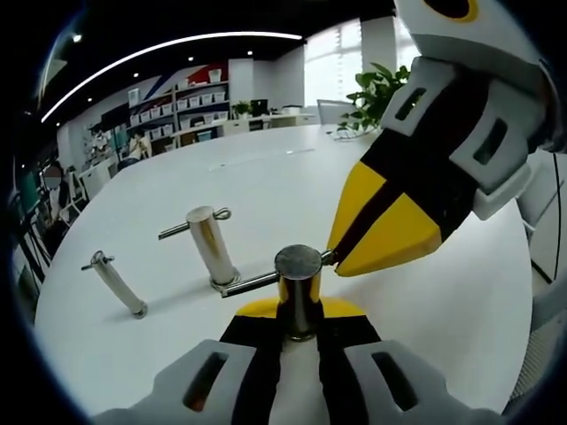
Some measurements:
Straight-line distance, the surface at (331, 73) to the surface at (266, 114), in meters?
1.532 m
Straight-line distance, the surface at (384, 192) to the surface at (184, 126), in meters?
4.951 m
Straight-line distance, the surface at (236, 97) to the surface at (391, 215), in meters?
5.233 m
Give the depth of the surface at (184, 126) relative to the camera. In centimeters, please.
358.7 cm
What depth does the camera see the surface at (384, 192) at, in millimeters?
73 mm
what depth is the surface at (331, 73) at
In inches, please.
108.7 in
